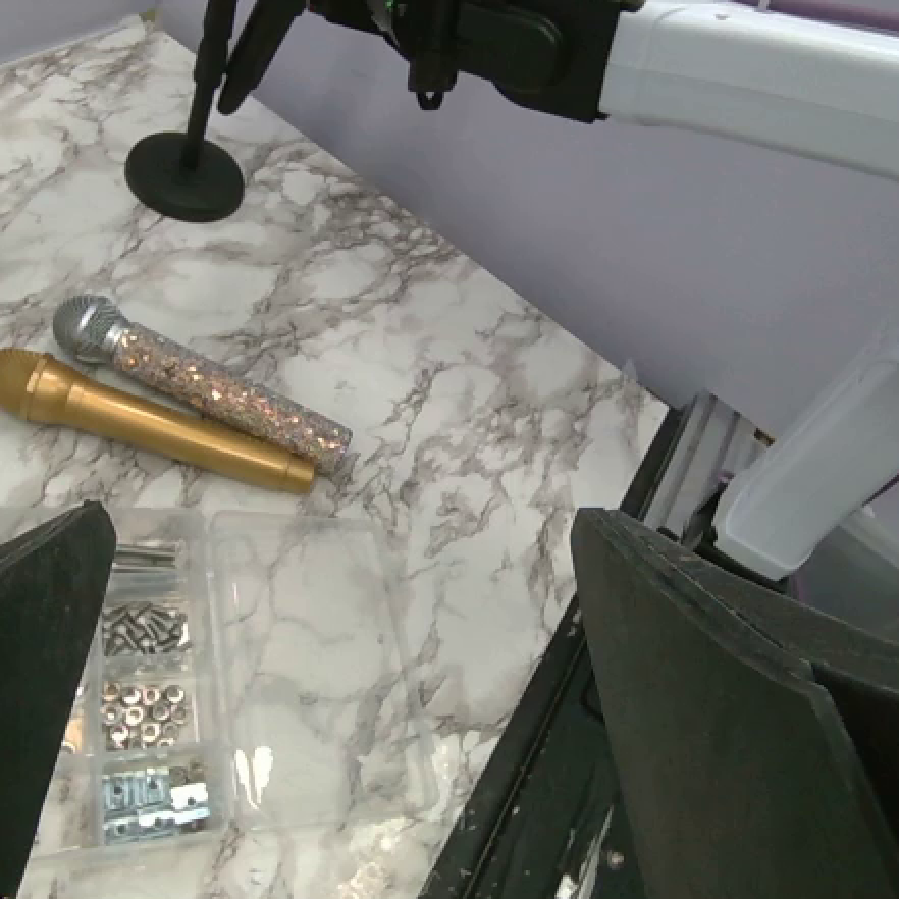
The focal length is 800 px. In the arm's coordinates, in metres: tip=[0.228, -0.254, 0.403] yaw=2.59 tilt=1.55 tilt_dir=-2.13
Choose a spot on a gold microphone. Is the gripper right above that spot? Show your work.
Gold microphone: at (41, 390)
Where the gripper would land: (135, 874)
Offset right in the image: about -0.118 m
Offset up in the image: about 0.274 m
Image right, in the arm's axes = (cos(yaw), sin(yaw)) = (cos(2.59), sin(2.59)) = (-0.852, 0.524)
Image up, in the arm's axes = (-sin(yaw), cos(yaw)) = (-0.524, -0.852)
Move = offset right * image right + offset up * image up = -0.118 * (-0.852, 0.524) + 0.274 * (-0.524, -0.852) = (-0.043, -0.295) m
Target = tip + move = (0.228, -0.254) + (-0.043, -0.295) = (0.185, -0.549) m
Length of the move = sqrt((-0.043)^2 + (-0.295)^2) = 0.298 m
Lined up (within 0.02 m)? 0.298 >= 0.02, so no
